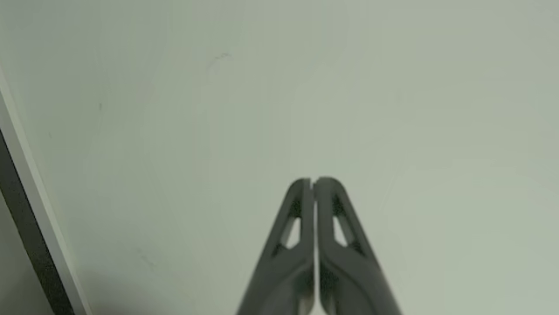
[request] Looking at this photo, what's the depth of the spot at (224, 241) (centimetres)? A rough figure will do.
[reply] Depth: 72 cm.
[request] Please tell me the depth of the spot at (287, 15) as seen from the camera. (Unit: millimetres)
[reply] The depth is 533 mm.
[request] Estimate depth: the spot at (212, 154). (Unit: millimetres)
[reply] That's 641 mm.
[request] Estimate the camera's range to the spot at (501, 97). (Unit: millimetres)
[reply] The spot at (501, 97) sits about 564 mm away.
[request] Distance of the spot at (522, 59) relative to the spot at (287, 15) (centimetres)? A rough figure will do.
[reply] The distance is about 31 cm.
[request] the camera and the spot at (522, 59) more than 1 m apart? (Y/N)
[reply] N.
